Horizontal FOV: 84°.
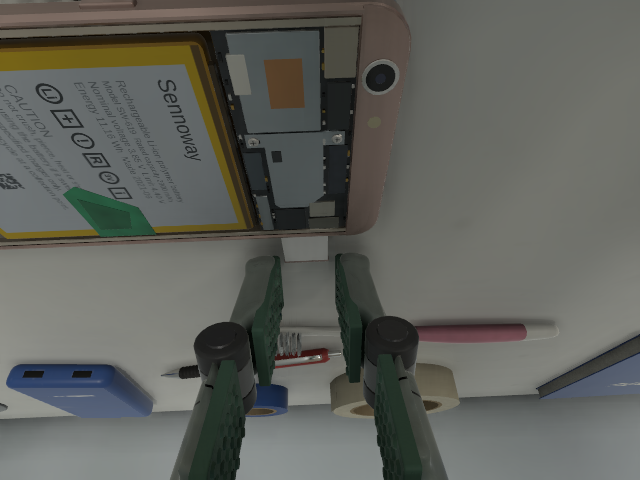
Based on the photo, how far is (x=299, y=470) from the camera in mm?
392

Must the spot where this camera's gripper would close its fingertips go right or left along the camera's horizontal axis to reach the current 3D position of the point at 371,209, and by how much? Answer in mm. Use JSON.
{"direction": "right", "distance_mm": 21}

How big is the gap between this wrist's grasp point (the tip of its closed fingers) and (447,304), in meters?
0.097

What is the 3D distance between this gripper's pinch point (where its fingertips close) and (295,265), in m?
0.024

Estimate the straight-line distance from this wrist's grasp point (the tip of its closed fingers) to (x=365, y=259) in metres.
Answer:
0.027

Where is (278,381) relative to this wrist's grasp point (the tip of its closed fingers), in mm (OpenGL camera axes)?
(-33, -106, -189)

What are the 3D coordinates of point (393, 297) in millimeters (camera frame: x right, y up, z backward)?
(38, -30, -185)

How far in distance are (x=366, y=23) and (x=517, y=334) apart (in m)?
0.210

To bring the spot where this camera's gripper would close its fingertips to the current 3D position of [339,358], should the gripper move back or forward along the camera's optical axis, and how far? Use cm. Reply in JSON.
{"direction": "forward", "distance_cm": 13.7}

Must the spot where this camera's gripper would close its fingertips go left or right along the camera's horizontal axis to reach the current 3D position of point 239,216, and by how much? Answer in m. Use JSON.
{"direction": "left", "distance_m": 0.021}

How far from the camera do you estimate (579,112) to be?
94 mm

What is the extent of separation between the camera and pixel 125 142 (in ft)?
0.288

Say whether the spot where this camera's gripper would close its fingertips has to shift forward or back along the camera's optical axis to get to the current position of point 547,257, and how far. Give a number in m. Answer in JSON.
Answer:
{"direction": "forward", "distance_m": 0.022}

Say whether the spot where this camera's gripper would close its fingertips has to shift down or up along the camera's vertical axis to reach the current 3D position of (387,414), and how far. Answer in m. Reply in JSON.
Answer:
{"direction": "down", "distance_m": 0.017}

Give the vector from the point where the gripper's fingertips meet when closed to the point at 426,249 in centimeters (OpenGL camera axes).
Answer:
(4.8, 1.9, -1.3)

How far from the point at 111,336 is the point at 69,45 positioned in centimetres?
19.0

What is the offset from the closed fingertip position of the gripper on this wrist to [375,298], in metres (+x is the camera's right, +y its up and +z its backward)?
(0.022, 0.004, 0.019)

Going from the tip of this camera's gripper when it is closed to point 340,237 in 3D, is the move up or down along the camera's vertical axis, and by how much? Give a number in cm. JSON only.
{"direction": "up", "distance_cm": 2.4}

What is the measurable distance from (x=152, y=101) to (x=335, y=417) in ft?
1.385

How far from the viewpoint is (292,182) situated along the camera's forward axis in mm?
102
